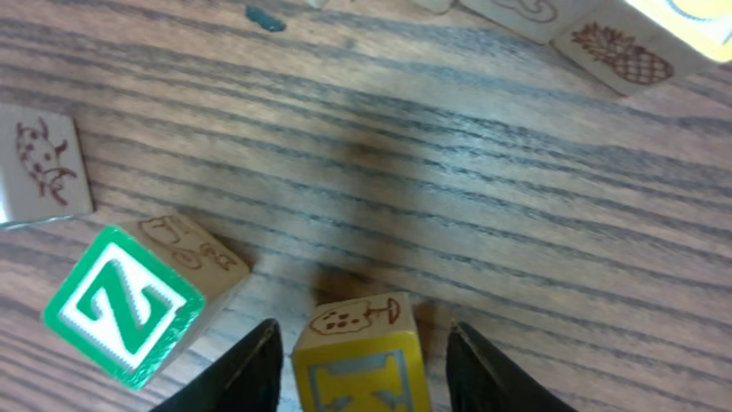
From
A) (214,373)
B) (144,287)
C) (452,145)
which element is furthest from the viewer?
(452,145)

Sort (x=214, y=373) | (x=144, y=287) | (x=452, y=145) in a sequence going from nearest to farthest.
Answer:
(x=214, y=373), (x=144, y=287), (x=452, y=145)

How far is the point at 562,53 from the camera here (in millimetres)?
107

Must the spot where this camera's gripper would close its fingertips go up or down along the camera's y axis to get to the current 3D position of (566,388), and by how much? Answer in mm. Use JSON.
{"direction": "down", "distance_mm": 22}

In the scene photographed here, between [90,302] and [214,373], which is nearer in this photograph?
[214,373]

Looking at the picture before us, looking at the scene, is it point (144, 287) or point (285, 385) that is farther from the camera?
point (285, 385)

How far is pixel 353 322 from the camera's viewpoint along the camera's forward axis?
3.73 inches

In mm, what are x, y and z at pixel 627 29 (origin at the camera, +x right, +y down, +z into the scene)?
(60, -40, 83)

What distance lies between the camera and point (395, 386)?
0.083m

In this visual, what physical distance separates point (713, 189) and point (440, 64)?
0.288 ft

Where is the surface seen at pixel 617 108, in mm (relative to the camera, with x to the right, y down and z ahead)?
(74, -28, 108)

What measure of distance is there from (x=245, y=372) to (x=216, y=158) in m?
0.068

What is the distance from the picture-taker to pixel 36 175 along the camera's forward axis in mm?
97

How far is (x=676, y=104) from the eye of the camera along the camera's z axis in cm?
10.7

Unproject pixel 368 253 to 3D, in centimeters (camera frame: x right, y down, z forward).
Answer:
(0.2, 1.5, 11.3)

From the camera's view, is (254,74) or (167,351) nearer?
(167,351)

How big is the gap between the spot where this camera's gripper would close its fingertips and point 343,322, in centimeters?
0.7

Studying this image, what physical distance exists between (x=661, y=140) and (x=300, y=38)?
0.363ft

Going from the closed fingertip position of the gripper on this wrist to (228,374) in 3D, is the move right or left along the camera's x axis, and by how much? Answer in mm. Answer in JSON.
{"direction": "left", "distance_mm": 23}

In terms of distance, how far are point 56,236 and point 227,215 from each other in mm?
56

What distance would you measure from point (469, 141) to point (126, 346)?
10.4 cm

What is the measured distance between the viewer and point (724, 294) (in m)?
0.110

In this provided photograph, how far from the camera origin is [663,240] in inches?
4.31

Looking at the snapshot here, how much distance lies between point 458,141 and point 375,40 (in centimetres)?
3.8

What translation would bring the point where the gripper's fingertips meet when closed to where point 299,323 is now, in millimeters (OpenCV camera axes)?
(-20, 2, 21)

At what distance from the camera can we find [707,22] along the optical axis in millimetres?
77

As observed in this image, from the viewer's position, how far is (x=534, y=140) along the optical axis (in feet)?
0.358
